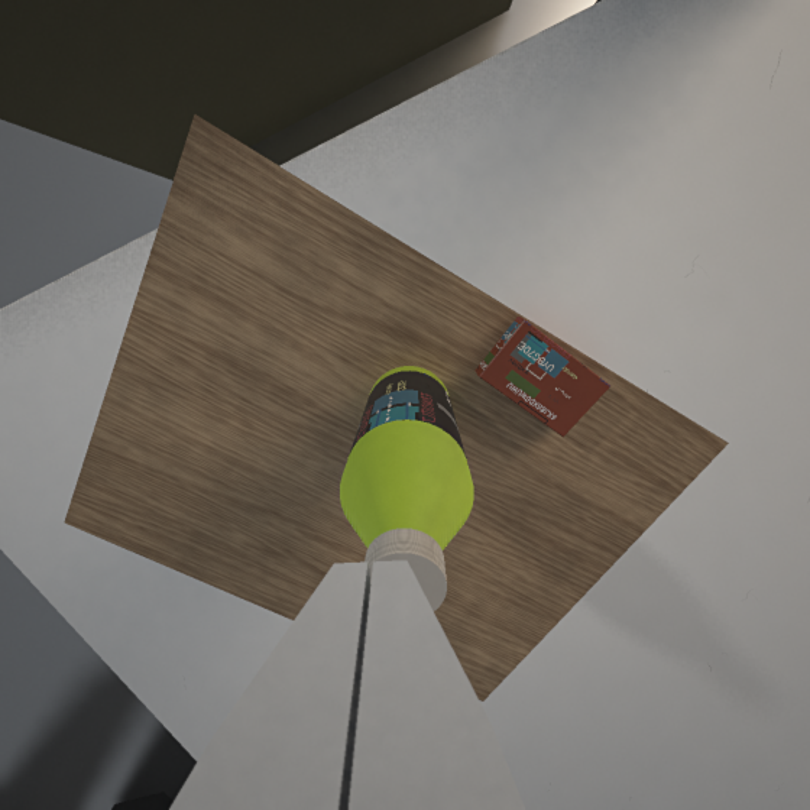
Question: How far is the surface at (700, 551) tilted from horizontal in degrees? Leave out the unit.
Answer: 0

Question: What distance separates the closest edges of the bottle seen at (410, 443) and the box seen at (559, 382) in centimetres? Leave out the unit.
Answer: 2.6

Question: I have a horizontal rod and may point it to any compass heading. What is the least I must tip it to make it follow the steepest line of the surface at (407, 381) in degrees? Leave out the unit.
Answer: 90

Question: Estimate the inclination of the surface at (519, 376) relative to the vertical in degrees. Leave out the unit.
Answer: 90

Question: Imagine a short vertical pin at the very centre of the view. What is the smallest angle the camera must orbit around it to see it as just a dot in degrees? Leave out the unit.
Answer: 20

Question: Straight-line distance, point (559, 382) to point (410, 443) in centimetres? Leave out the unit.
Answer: 15.8

